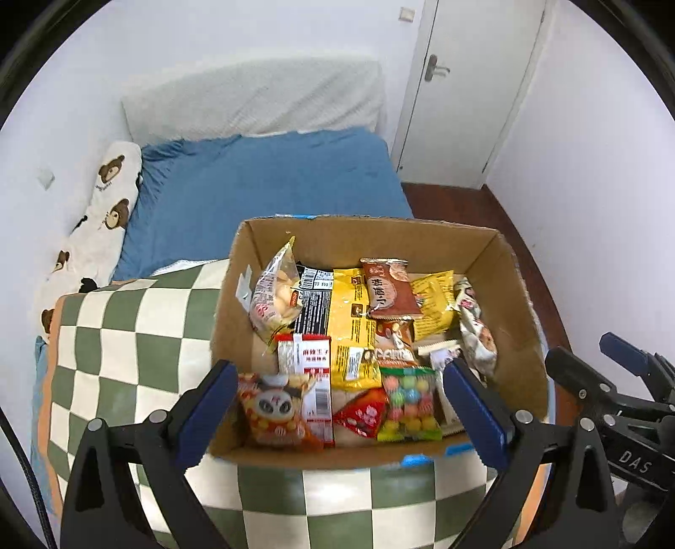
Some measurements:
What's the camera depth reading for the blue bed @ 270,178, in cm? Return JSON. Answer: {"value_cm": 100.1}
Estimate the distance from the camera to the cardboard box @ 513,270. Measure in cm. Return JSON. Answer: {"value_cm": 27.1}
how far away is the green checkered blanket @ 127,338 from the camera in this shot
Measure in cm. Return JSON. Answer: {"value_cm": 26.6}
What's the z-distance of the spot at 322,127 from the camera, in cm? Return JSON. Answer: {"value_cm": 126.4}
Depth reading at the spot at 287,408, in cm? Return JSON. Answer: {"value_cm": 21.4}
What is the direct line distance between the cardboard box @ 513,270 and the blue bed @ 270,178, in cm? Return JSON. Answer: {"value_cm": 99.1}
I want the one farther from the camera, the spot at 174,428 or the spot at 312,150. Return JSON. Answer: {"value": "spot at 312,150"}
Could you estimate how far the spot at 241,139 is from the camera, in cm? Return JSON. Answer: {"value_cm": 116.3}
